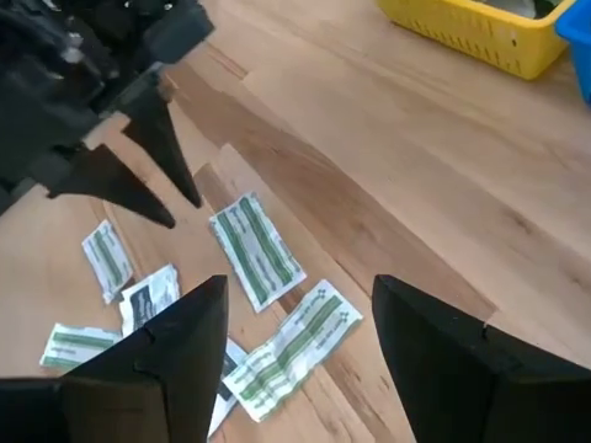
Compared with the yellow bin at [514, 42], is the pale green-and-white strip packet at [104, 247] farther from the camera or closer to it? farther
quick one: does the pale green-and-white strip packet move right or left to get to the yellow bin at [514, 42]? right
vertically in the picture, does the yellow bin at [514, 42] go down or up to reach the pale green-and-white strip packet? down
